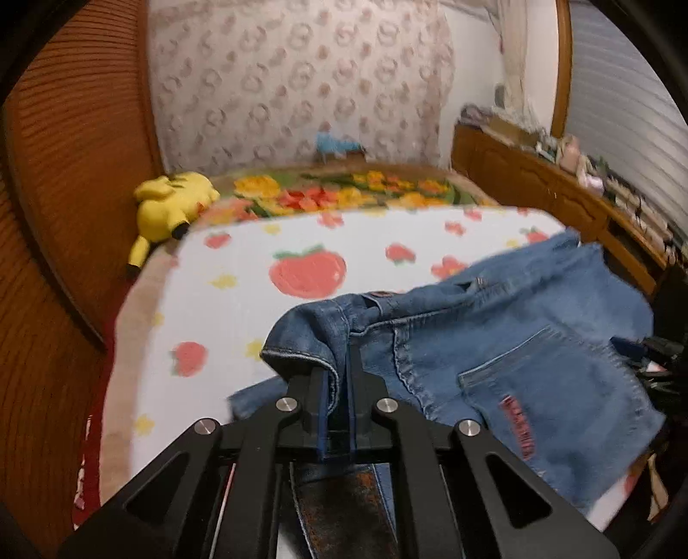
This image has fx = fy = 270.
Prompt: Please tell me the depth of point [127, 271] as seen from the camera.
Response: ~664 mm

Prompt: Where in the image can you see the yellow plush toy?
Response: [172, 206]

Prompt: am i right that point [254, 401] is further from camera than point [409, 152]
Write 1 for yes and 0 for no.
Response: 0

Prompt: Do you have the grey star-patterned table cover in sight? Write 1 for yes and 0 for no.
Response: 0

